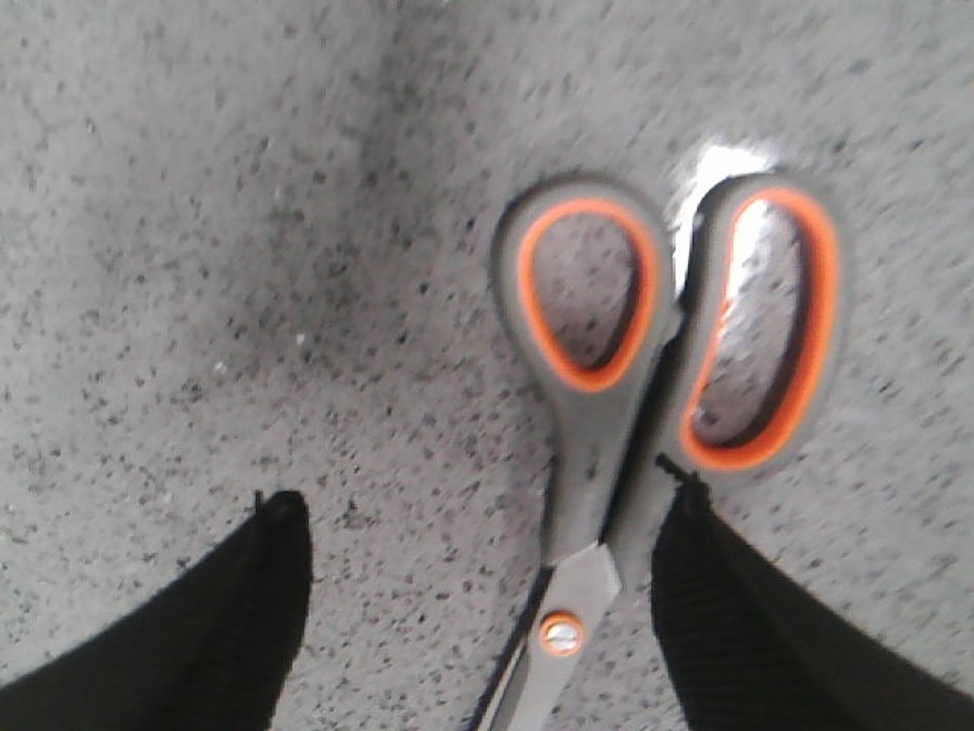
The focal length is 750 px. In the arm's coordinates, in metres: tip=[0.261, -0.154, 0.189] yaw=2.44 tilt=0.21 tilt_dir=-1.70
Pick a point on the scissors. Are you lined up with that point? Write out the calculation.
Scissors: at (624, 410)
Spot straight below the gripper: (512, 420)
Offset right in the image ≈ 0.025 m
Offset up in the image ≈ 0.007 m
Image right, in the arm's axes = (cos(yaw), sin(yaw)) = (cos(2.44), sin(2.44)) = (-0.764, 0.645)
Image up, in the arm's axes = (-sin(yaw), cos(yaw)) = (-0.645, -0.764)
Move = offset right × image right + offset up × image up = 0.025 × (-0.764, 0.645) + 0.007 × (-0.645, -0.764) = (-0.024, 0.011) m
Target = tip + move = (0.261, -0.154) + (-0.024, 0.011) = (0.237, -0.143) m
Length of the move = √((-0.024)² + 0.011²) = 0.026 m
Lined up (within 0.02 m)? 0.026 ≥ 0.02, so no
